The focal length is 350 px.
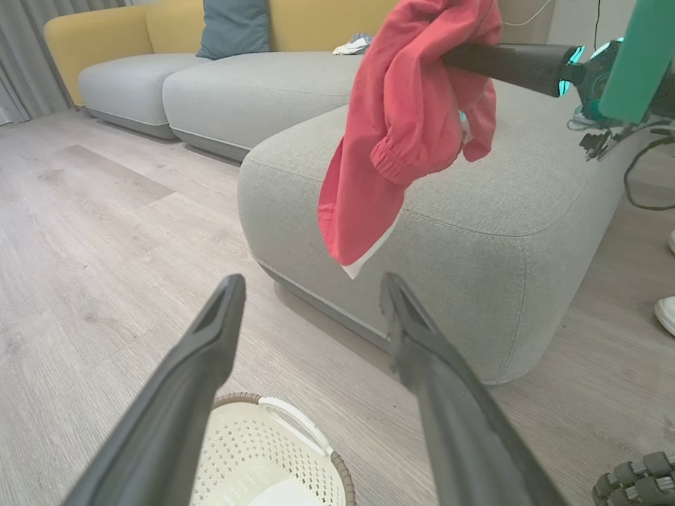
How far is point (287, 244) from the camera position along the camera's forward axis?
0.596 m

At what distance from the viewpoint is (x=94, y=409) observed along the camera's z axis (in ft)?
1.972

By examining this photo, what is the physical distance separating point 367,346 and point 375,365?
44mm

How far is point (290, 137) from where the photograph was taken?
0.605 m

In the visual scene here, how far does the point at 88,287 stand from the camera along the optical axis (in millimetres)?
875

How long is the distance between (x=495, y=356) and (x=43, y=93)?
12.759ft

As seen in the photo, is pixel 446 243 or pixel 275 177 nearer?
pixel 446 243

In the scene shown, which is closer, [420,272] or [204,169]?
[420,272]

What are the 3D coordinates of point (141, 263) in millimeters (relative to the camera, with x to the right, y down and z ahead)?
(-552, 28, 945)

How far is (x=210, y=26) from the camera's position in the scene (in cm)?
172.4

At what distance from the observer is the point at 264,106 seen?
1.134 meters

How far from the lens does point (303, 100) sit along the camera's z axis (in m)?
1.025

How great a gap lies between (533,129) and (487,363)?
34.3cm

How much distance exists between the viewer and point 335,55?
129.4cm

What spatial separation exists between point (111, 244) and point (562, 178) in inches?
45.51

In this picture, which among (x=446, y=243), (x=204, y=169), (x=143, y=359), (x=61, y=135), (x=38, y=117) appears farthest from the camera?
(x=38, y=117)

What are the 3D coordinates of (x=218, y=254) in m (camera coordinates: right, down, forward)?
(-0.334, 0.004, 0.952)

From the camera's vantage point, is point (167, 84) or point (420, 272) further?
point (167, 84)

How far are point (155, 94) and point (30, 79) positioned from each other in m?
2.098

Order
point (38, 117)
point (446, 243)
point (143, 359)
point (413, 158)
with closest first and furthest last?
point (413, 158) < point (446, 243) < point (143, 359) < point (38, 117)

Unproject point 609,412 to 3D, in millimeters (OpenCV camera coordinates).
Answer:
(424, 248, 545)

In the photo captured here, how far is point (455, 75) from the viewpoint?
24.6cm

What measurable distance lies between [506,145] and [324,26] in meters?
1.383
